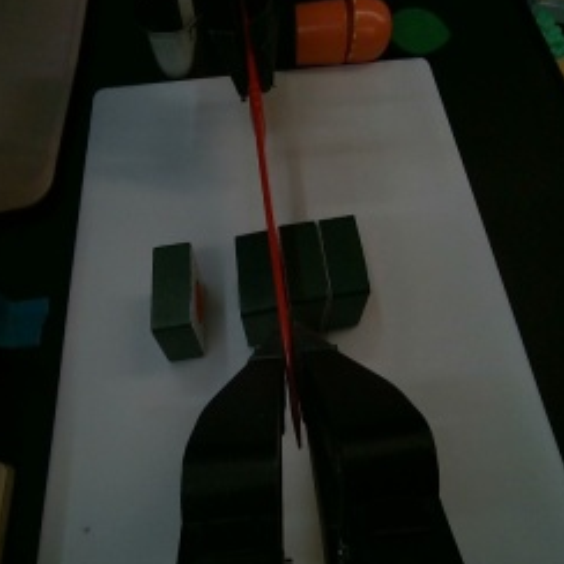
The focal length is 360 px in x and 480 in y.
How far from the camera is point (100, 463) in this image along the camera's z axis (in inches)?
7.14

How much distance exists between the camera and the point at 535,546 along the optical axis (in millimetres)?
169

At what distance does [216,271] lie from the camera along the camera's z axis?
22.1 cm

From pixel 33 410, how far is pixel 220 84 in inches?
8.26

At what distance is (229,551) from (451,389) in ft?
0.548

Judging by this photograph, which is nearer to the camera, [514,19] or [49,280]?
[49,280]

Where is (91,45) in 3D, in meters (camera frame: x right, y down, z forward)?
(-0.160, -0.149, 0.299)

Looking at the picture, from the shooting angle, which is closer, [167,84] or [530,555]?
[530,555]

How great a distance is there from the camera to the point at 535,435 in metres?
0.187

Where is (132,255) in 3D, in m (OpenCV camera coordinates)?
(-0.095, -0.013, 0.226)

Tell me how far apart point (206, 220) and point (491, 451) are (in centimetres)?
19.4

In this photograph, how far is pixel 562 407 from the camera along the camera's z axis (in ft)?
0.633

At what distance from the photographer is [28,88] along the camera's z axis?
0.279m

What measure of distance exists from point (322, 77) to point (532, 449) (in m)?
0.235

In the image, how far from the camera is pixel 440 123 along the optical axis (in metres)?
0.267

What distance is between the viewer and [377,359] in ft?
0.663
